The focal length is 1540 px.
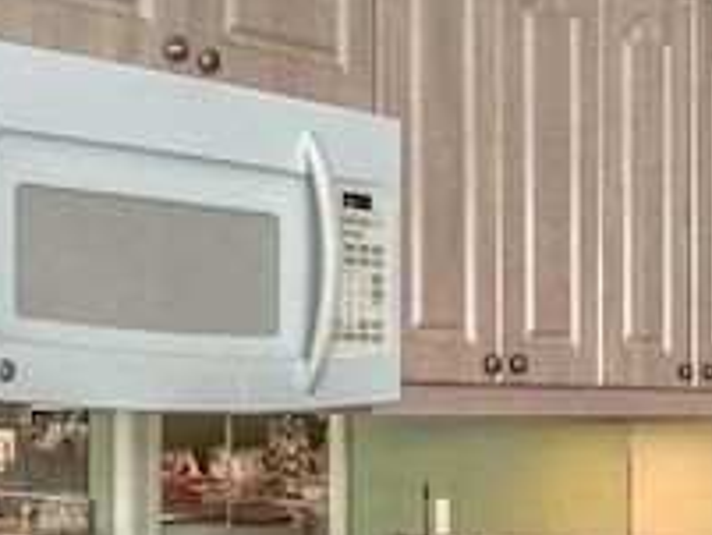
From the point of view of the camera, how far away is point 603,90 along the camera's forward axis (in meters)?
2.80

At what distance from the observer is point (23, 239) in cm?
182

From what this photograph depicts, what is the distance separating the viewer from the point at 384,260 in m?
2.27

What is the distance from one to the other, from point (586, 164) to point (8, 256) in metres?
1.26

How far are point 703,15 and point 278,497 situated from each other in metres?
1.25

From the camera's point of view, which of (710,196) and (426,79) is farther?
(710,196)

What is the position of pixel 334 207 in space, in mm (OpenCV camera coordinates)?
(-31, -82, 2155)

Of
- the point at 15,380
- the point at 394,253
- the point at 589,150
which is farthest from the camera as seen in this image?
the point at 589,150

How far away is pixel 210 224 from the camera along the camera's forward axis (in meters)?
2.02

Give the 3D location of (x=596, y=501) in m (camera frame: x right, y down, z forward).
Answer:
(0.50, 0.49, 3.28)

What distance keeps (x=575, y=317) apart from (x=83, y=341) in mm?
1105

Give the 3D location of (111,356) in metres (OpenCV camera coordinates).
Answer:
(-0.30, 0.11, 1.88)

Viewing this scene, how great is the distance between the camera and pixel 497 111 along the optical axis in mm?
2588

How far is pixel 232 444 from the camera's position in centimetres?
244

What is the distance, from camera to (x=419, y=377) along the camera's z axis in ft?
7.90

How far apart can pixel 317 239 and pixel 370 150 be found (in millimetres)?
193

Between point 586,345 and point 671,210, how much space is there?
37cm

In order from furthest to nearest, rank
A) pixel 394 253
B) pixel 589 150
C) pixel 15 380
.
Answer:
pixel 589 150 > pixel 394 253 > pixel 15 380

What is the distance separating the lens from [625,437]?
133 inches

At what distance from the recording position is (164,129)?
77.6 inches

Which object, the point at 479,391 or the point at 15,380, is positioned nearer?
the point at 15,380

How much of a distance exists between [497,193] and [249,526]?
2.24 ft
